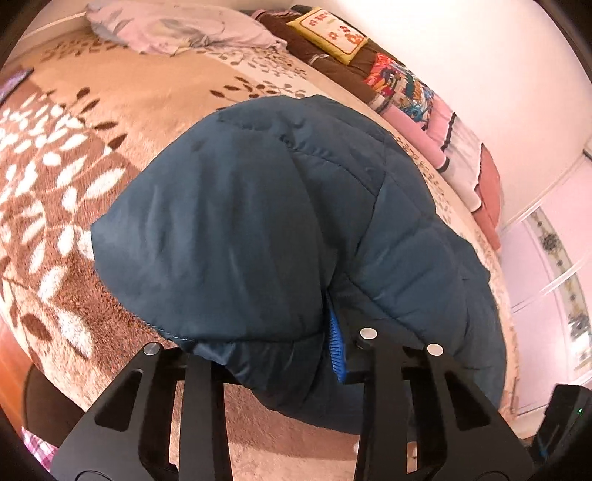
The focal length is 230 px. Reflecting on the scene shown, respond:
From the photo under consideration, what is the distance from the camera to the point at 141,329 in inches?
4.15

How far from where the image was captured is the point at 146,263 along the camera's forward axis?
2.74 inches

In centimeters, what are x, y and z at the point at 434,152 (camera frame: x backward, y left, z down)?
(-83.1, -64.7, -38.3)

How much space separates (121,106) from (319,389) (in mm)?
309

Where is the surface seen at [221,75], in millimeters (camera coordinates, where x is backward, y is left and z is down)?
(-305, 123, -280)

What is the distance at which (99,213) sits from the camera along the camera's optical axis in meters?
0.12

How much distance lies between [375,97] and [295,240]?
37.15 inches

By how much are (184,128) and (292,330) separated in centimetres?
21.9

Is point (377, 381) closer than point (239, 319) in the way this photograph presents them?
Yes

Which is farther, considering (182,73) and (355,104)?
(355,104)

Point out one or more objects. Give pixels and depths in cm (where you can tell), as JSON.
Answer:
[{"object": "dark teal quilted jacket", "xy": [281, 229], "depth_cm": 9.4}, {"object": "yellow cushion", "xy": [329, 33]}, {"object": "white wardrobe", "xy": [555, 266]}, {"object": "pale pillow", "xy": [173, 29]}]

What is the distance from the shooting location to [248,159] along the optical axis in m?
0.10

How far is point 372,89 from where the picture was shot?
0.76 meters

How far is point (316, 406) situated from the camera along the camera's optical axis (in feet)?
0.29

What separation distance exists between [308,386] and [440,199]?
698mm

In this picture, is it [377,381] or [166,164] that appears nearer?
[377,381]

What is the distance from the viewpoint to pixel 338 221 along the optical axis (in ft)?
0.38

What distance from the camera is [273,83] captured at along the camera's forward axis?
0.39 meters
